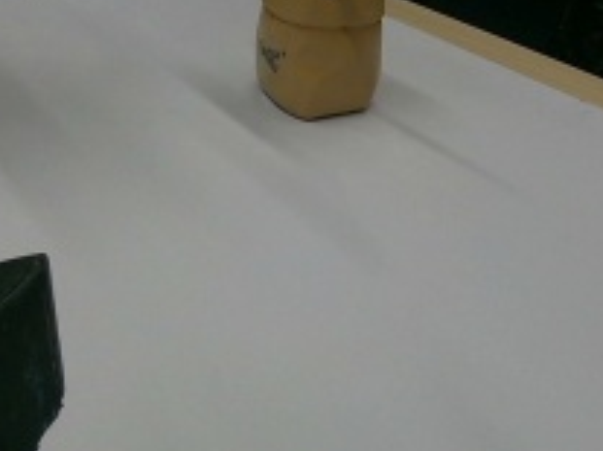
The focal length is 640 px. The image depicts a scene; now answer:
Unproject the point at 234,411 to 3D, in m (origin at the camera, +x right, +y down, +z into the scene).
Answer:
(-0.022, 0.062, 0.209)

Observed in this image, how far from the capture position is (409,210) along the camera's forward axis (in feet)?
1.013

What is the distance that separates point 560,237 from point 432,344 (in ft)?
0.336

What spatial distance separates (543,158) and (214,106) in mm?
199

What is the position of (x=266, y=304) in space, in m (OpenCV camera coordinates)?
(-0.014, 0.031, 0.252)

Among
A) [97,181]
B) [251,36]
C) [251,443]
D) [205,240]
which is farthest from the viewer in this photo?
[251,36]

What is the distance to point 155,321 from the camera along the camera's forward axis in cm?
24.2

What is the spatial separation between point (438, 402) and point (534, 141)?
21.6 centimetres

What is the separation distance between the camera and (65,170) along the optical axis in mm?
329

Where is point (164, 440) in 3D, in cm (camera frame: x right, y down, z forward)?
(-4.3, 6.8, 19.8)

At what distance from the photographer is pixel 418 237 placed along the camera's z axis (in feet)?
0.960

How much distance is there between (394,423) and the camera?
0.677ft

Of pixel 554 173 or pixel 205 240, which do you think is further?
pixel 554 173

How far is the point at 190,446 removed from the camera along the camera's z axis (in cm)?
19.7

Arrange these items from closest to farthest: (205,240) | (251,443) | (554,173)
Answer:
1. (251,443)
2. (205,240)
3. (554,173)

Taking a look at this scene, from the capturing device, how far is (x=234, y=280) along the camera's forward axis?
10.34 inches

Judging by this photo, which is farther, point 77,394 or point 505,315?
point 505,315

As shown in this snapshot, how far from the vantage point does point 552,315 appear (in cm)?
25.1

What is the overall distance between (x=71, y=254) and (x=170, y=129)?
0.120 m

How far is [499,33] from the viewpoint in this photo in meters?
1.667

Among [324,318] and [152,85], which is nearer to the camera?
[324,318]

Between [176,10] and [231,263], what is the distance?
1.137 ft

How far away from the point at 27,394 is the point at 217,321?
164mm
